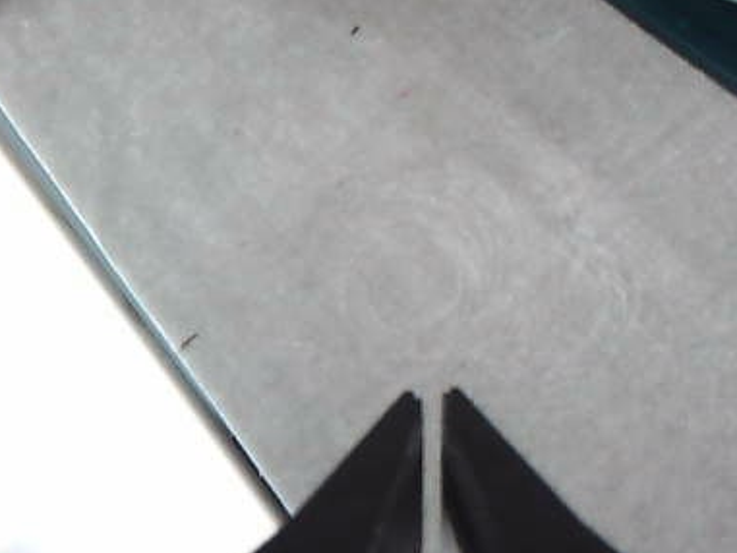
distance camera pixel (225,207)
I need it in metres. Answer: 0.391 m from the camera.
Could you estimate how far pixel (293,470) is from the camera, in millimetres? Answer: About 347 mm from the camera.
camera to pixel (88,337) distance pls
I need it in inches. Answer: Somewhere near 15.4 in.
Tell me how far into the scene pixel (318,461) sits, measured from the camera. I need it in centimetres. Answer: 34.5 cm, roughly.
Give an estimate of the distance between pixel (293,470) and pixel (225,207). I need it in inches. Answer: I'd say 4.7 in.
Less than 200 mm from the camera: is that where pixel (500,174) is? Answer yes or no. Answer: no
